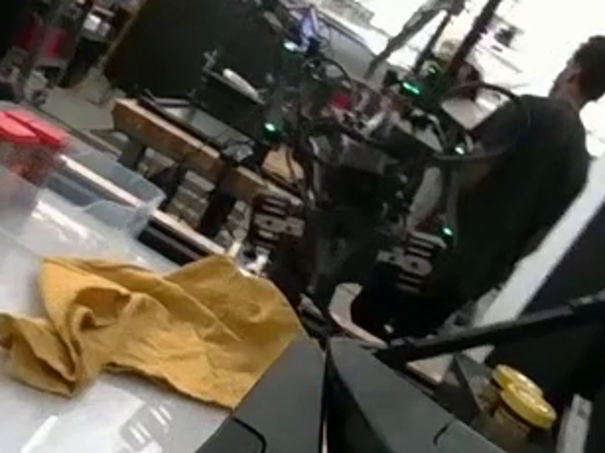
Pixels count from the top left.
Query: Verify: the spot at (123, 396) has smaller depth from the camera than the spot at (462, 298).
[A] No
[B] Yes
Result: [B]
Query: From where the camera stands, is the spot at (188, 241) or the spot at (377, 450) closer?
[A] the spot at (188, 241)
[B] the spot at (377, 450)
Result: [B]
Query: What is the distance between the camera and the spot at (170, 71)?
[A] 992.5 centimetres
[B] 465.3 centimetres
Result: [B]
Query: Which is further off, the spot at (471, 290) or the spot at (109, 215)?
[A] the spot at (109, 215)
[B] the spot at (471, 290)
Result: [B]
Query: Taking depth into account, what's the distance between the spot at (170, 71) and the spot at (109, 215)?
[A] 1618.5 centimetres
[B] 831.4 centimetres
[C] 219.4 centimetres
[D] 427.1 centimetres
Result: [D]
